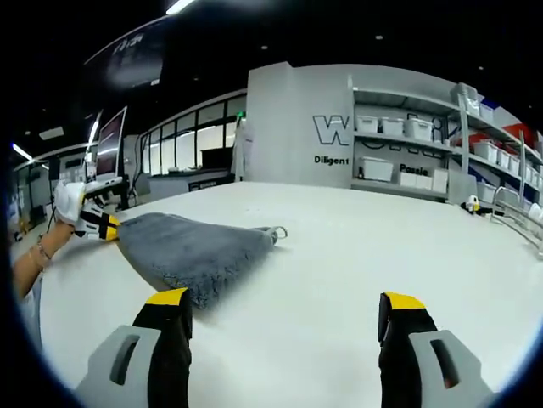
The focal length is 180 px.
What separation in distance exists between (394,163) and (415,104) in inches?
37.25

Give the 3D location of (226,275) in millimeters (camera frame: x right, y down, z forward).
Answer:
(-63, 72, 187)

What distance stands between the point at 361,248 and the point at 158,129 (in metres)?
6.773

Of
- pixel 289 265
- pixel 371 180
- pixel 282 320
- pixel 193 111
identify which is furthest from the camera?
pixel 193 111

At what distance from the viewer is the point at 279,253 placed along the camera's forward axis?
280mm

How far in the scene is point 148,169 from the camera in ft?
17.053

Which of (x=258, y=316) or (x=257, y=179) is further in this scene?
(x=257, y=179)

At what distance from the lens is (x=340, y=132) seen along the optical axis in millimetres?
2352

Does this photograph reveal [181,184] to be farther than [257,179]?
No

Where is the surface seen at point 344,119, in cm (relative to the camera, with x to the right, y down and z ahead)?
(91.0, -136.5, 228.1)

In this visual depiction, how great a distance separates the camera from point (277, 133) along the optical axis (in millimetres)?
2644

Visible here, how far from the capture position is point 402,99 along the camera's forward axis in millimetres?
1524

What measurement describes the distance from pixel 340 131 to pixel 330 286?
8.609 ft

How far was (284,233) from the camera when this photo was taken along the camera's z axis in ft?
1.183

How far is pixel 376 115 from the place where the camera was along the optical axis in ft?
6.802

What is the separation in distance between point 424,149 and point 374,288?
2770 mm

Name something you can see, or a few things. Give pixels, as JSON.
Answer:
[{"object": "towel", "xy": [191, 251]}]

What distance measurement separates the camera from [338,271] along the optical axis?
230 mm
